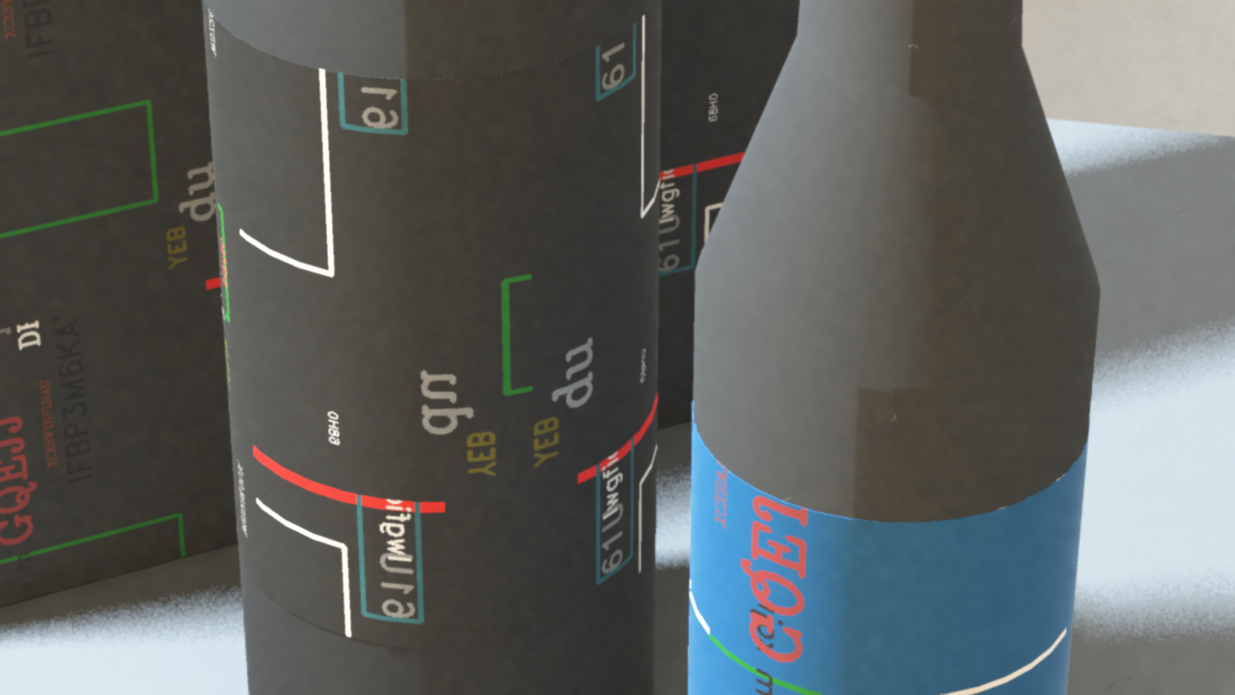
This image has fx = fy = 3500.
From the camera, how far is the point at column 377, row 440?
[a] 106.2 cm [b] 192.7 cm [c] 349.7 cm [d] 58.5 cm
Answer:
d
Who is nearer to the camera, the point at column 168, row 514 or the point at column 1002, row 607?
[a] the point at column 168, row 514 [b] the point at column 1002, row 607
Answer:
b
What's the camera depth reading for the point at column 68, row 693?
[a] 66.1 cm [b] 32.2 cm
Answer:
a
Give the depth of the point at column 169, row 137 relative to the camera.
[a] 30.2 cm [b] 140.2 cm [c] 65.0 cm
Answer:
c
Give me the depth of the point at column 304, row 604.
[a] 93.4 cm [b] 61.1 cm [c] 217.8 cm [d] 142.6 cm
Answer:
b
How distant is the point at column 68, row 693 from the point at column 168, row 514?
[a] 4.7 cm [b] 21.7 cm [c] 2.2 cm [d] 10.1 cm
Answer:
a
The point at column 279, row 373 is how far from the camera?
[a] 101.1 cm [b] 58.9 cm
Answer:
b
